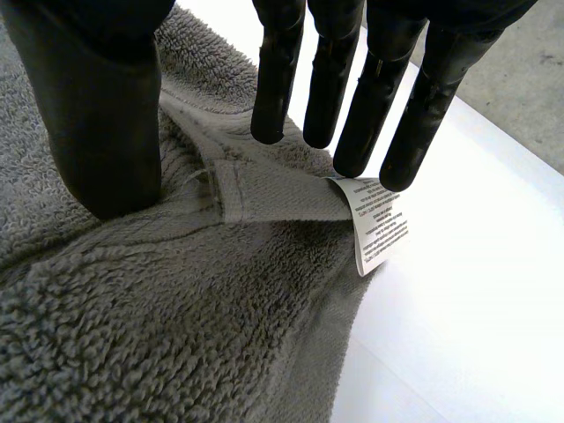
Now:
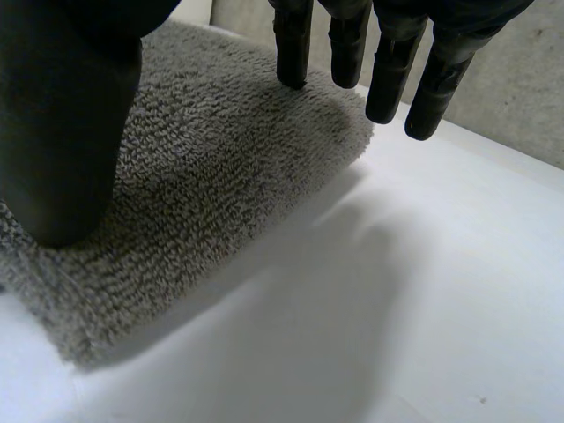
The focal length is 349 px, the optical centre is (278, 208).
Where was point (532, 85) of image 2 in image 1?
out of view
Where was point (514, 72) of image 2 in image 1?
out of view
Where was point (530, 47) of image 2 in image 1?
out of view
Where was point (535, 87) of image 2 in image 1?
out of view
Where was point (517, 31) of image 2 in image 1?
out of view
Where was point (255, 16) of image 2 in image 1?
out of view
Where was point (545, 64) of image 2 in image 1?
out of view
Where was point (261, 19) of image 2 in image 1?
out of view
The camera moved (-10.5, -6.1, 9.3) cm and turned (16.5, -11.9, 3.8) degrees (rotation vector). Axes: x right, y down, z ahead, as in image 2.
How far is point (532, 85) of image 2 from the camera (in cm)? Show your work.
Same point in image 1: out of view, so can't triangulate
Estimated depth ≈ 49.4 cm
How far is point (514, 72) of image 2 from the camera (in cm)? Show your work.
Same point in image 1: out of view, so can't triangulate
Estimated depth ≈ 50.4 cm
